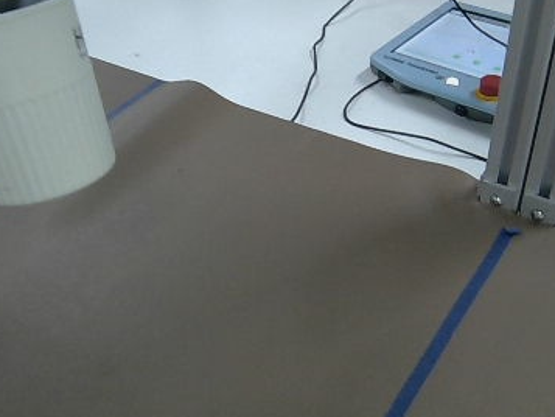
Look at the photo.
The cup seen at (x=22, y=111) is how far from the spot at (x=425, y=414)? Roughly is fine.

12 in

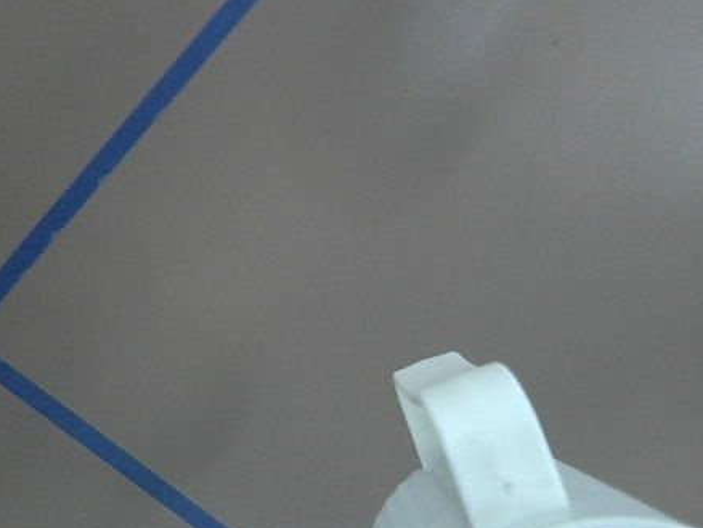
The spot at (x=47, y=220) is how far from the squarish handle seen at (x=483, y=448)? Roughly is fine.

10 in

